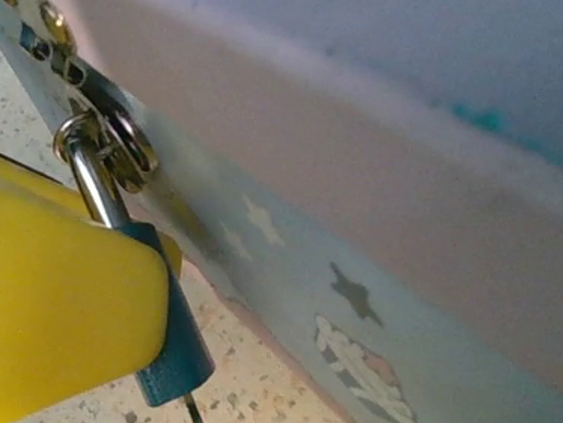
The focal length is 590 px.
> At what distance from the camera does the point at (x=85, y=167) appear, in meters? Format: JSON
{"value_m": 0.083}
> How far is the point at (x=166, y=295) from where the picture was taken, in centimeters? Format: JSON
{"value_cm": 7.7}
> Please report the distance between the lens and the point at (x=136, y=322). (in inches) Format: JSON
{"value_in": 2.9}
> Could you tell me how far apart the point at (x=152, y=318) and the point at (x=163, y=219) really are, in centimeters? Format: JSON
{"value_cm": 3.9}
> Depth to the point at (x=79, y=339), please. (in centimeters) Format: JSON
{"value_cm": 6.7}
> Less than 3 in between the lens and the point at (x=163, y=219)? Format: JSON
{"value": false}
